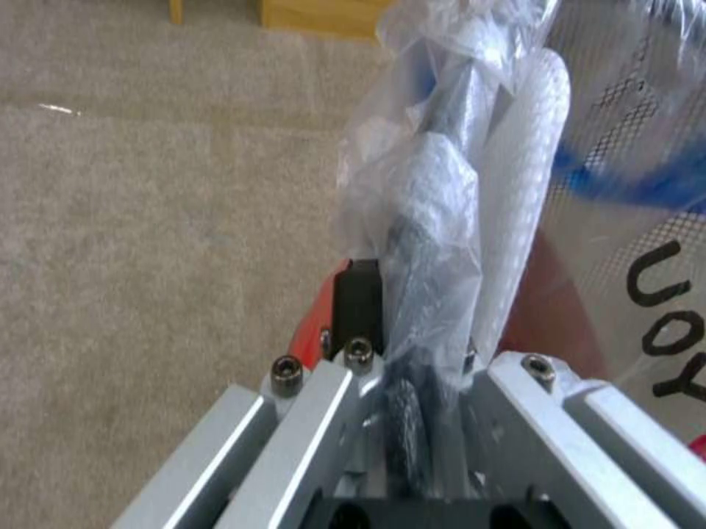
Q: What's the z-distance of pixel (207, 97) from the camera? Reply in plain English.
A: The camera sees pixel (207, 97) at a depth of 681 mm.
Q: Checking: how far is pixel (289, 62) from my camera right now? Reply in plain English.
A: The camera's distance to pixel (289, 62) comes out to 789 mm.
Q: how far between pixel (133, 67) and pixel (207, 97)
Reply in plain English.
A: distance from pixel (133, 67) to pixel (207, 97) is roughly 141 mm
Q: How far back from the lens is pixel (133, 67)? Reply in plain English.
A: From the viewpoint of this photo, pixel (133, 67) is 670 mm away.
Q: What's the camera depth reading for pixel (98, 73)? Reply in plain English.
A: The distance from the camera to pixel (98, 73) is 643 mm.
